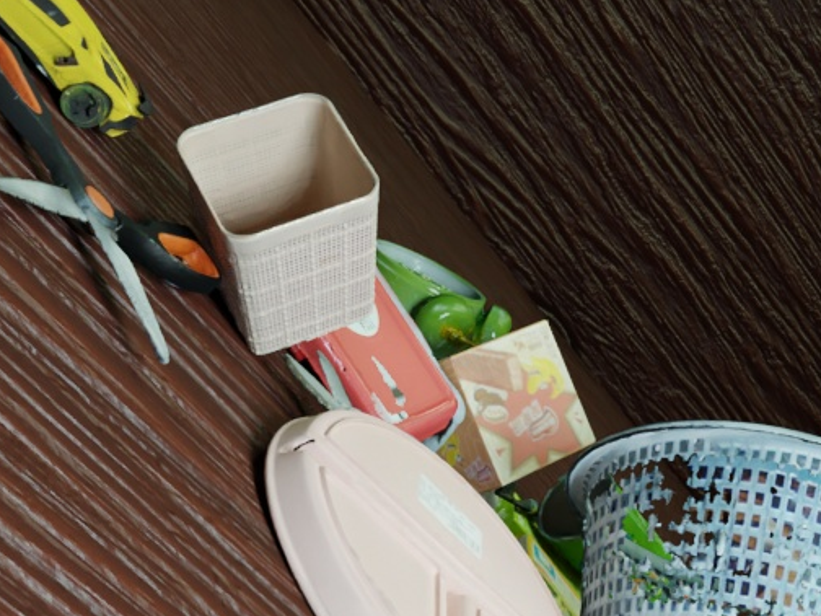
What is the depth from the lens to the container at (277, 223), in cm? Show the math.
Opposite edges: (255, 107), (329, 333)
Real size parallel to the image plane ≈ 13.4 cm
Size in the image = sqrt((329 - 255)^2 + (333 - 107)^2) = 238 px
Focal length ≈ 1490 px
Distance from the camera = focal length * real size / size in the image = 1490 * 13.4 / 238 = 83.9 cm
